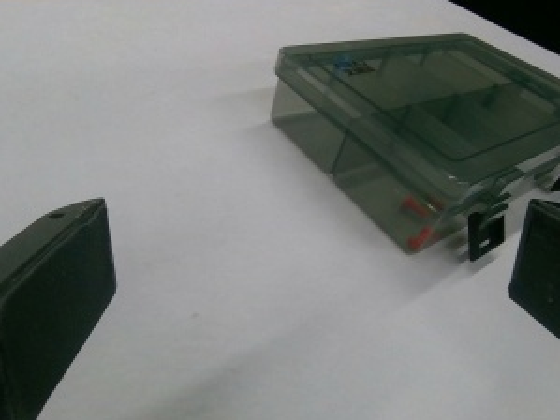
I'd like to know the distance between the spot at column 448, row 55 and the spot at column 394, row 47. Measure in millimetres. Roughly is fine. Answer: 49
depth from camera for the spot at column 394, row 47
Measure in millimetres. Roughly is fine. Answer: 290
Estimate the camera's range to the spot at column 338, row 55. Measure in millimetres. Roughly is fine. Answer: 260
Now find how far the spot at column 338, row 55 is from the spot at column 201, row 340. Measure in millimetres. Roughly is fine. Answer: 195
